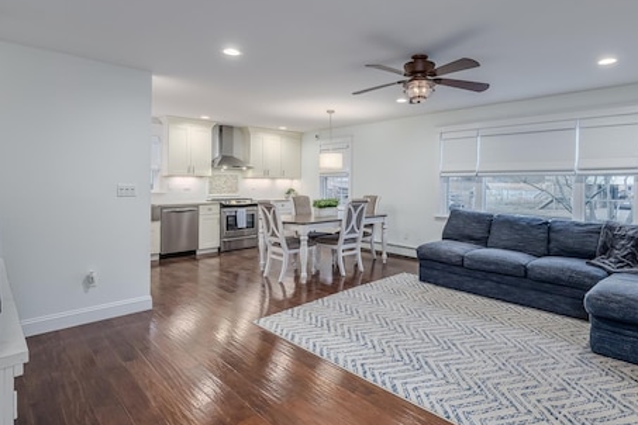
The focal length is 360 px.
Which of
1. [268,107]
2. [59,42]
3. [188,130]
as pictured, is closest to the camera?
[59,42]

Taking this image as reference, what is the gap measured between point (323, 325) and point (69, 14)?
297cm

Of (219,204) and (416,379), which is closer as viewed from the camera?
(416,379)

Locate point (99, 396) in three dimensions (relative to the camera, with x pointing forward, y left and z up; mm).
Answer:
(2413, 1277, -1078)

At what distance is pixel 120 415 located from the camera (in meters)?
2.21

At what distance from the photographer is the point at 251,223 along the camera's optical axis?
23.6 feet

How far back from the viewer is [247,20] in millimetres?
2524

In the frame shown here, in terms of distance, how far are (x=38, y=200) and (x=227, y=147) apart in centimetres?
391

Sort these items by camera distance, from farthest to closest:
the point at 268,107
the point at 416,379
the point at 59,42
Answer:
1. the point at 268,107
2. the point at 59,42
3. the point at 416,379

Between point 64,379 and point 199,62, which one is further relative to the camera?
point 199,62

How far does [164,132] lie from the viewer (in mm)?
6484

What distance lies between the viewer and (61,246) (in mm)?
3524

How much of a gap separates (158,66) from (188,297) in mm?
2429

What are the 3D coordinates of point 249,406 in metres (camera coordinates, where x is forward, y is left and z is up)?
(2.22, 0.37, -1.09)

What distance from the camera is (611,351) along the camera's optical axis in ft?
8.18

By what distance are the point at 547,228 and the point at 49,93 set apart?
16.9ft

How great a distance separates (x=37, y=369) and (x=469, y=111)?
5.42 meters

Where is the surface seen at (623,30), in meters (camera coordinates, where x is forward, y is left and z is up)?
(2.33, -2.23, 1.34)

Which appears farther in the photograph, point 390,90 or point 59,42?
point 390,90

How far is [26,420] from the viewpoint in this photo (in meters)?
2.21

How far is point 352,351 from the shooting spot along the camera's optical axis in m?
2.80

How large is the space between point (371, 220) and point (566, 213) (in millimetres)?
2687

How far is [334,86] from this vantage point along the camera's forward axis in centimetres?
416
